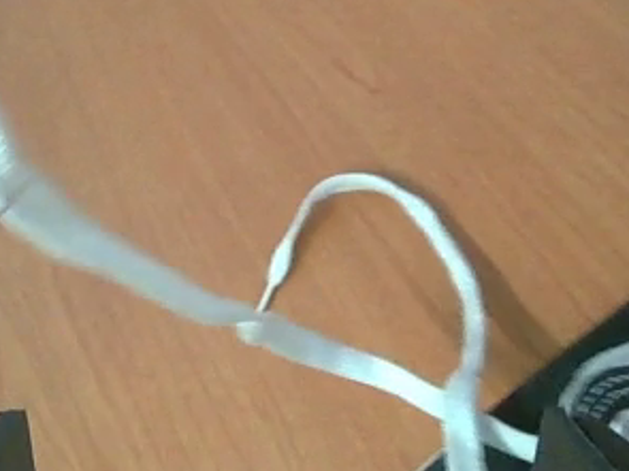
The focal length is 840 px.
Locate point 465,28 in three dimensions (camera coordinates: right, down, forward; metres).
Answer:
(0.061, -0.084, 0.335)

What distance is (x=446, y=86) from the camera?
327 mm

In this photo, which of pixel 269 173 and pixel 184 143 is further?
pixel 184 143

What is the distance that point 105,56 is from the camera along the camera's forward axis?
1.443 ft

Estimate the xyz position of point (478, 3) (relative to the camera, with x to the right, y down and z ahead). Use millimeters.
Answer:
(67, -95, 337)

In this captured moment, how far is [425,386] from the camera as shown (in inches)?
10.85

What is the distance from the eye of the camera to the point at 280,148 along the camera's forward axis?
353mm

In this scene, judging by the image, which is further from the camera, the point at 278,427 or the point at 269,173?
the point at 269,173

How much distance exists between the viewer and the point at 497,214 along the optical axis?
0.294m

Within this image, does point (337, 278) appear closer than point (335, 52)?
Yes

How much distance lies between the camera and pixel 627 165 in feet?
0.916

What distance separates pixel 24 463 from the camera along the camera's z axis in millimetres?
95

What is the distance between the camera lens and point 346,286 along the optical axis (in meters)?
0.310

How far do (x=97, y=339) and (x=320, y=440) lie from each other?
0.388 ft

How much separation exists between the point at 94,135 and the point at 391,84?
0.529 ft

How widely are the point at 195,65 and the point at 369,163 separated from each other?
4.80 inches

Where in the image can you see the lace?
[124, 271]

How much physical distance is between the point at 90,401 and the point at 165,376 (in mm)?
37
